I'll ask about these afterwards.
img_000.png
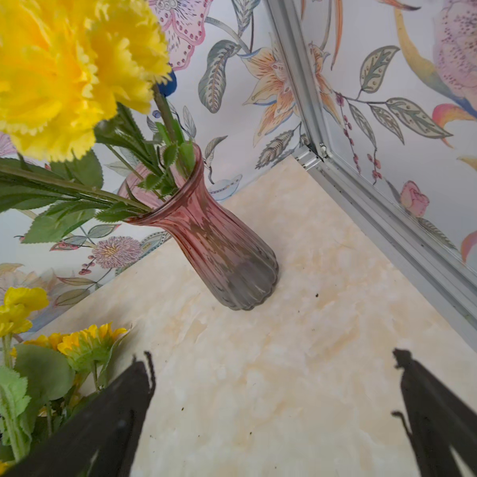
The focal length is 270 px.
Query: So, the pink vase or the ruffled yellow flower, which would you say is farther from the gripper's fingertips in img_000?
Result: the pink vase
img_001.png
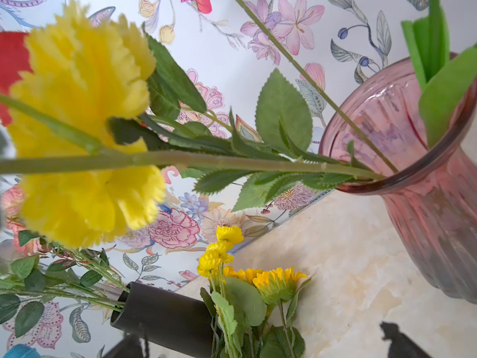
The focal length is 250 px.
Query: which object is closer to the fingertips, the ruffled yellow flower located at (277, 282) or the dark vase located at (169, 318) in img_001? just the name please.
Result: the ruffled yellow flower
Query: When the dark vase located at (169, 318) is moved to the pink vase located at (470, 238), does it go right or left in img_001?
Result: right
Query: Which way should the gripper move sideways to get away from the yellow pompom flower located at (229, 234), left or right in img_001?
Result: right
